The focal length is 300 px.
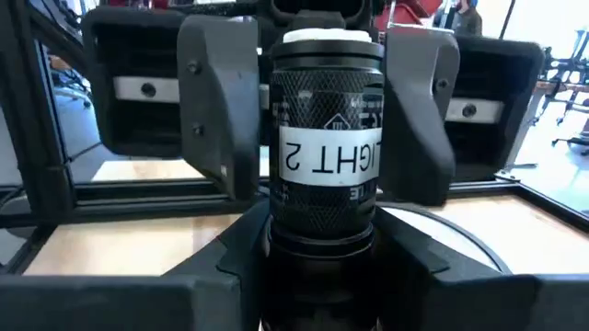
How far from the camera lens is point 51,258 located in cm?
30.6

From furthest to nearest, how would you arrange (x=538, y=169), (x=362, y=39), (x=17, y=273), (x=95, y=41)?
(x=538, y=169) > (x=17, y=273) > (x=95, y=41) > (x=362, y=39)

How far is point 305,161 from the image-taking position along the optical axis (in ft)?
0.237

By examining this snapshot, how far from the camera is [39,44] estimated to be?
28.6cm

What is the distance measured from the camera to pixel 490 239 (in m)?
0.411

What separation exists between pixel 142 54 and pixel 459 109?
14.3 centimetres

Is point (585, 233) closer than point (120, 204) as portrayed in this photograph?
No

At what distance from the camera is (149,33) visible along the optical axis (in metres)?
0.122

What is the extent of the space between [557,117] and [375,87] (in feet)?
15.477

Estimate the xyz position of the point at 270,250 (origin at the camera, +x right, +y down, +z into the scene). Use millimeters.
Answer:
(-6, 23, 82)

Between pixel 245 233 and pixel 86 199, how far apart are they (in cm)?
40.2

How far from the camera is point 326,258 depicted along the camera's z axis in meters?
0.074

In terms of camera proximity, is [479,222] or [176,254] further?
[479,222]

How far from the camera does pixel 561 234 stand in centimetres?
43.7

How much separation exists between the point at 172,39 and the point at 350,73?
0.299ft

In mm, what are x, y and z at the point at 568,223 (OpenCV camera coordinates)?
(435, 91, 467)

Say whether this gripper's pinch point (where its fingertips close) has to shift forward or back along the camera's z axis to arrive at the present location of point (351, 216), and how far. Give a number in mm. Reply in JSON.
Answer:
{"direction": "back", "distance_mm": 35}

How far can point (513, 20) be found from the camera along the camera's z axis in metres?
3.117

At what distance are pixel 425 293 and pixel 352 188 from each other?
2.7cm

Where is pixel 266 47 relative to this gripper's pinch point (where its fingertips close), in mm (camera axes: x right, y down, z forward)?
(-23, -73, 27)

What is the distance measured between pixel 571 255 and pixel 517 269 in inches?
4.15

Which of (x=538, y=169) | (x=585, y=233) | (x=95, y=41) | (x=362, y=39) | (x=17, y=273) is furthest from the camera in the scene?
(x=538, y=169)

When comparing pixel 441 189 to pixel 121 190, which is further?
pixel 121 190

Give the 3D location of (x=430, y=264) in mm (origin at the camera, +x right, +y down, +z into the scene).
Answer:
(29, 21, 62)

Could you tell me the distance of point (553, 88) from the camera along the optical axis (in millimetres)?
2618

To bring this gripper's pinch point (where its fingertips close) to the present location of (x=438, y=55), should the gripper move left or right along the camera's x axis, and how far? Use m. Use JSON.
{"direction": "right", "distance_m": 0.043}

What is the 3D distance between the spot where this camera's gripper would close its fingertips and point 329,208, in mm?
37
